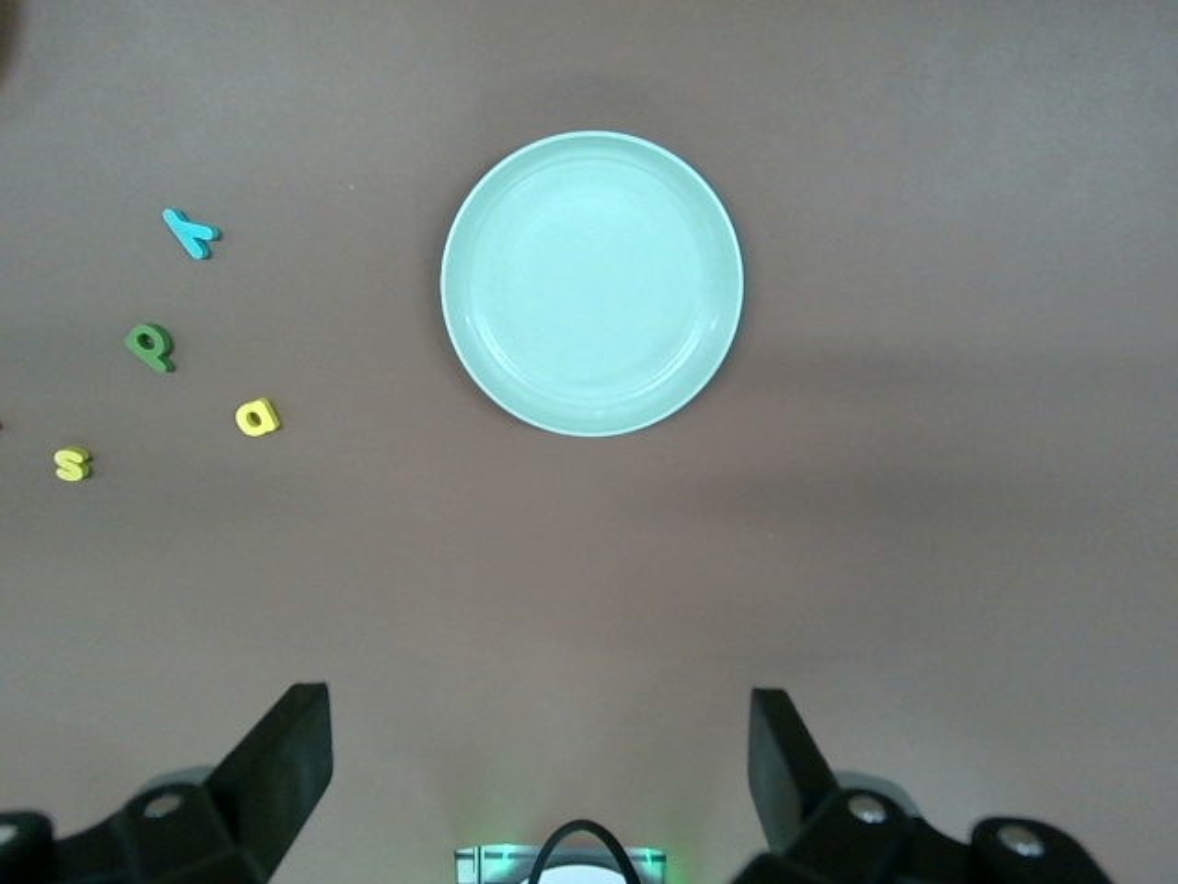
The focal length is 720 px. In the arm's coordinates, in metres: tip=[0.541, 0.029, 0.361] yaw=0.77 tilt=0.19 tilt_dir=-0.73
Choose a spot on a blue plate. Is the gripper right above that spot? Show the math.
Blue plate: at (595, 277)
Going straight down, the gripper lands at: (565, 376)
Gap right in the picture ≈ 0.022 m
Gap up in the picture ≈ 0.069 m
Picture right, in the arm's axes = (cos(yaw), sin(yaw)) = (cos(0.77), sin(0.77)) = (0.718, 0.696)
Picture up, in the arm's axes = (-sin(yaw), cos(yaw)) = (-0.696, 0.718)
Move = gap right * picture right + gap up * picture up = 0.022 * (0.718, 0.696) + 0.069 * (-0.696, 0.718) = (-0.032, 0.065) m
Target = tip + move = (0.541, 0.029) + (-0.032, 0.065) = (0.509, 0.094) m
Length of the move = sqrt((-0.032)^2 + 0.065^2) = 0.072 m
Lined up (within 0.02 m)? 0.072 >= 0.02, so no
